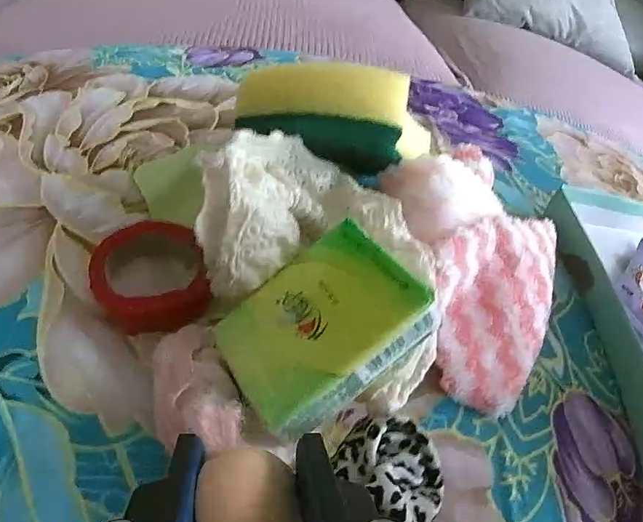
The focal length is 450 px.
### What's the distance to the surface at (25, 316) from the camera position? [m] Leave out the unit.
0.169

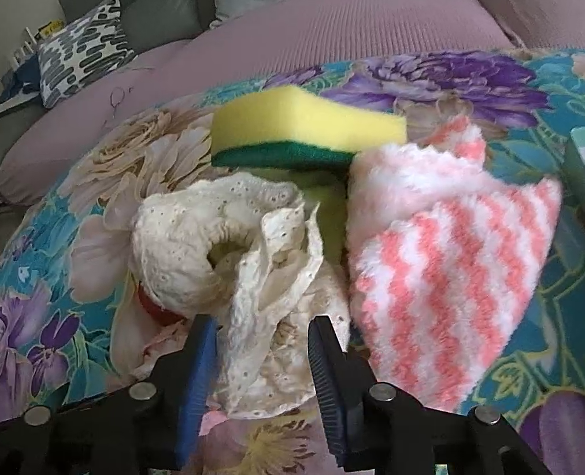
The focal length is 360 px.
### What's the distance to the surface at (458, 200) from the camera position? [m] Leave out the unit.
0.140

